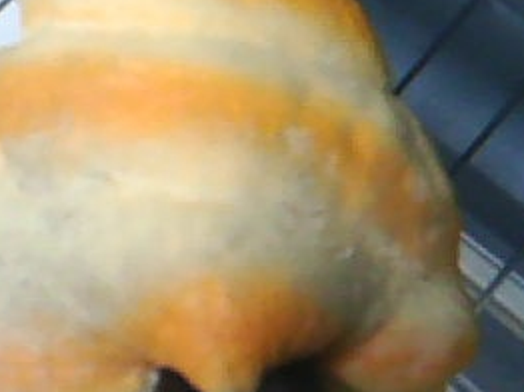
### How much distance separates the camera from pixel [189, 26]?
0.118 meters.

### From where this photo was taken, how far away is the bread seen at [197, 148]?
0.107 meters.

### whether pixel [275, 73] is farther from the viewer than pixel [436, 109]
No.

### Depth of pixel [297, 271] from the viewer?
0.107 meters.

